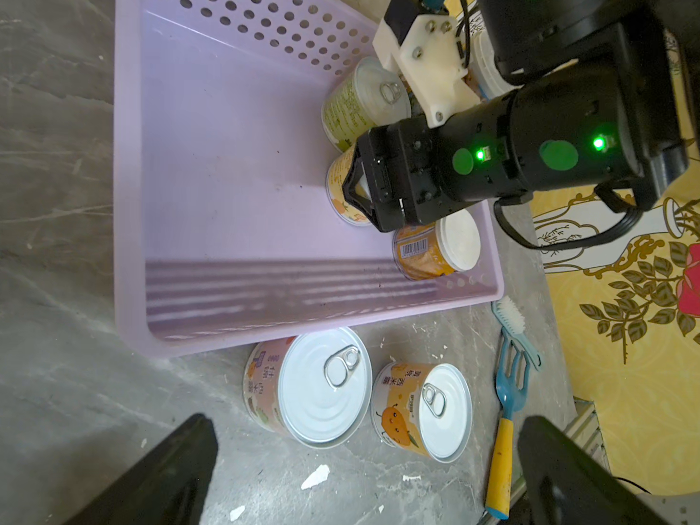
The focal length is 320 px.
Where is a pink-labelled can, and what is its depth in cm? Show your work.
Location: (307, 386)
Edges: (246, 403), (371, 381)
Apparent span = sqrt((371 - 246)**2 + (403 - 381)**2) = 127 px
True span ~ 9.1 cm
Depth = focal length * true span / apparent span = 320 * 9.1 / 127 = 22.9 cm
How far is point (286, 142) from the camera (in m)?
0.312
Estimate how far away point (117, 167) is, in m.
0.149
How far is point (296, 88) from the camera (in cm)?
33.3
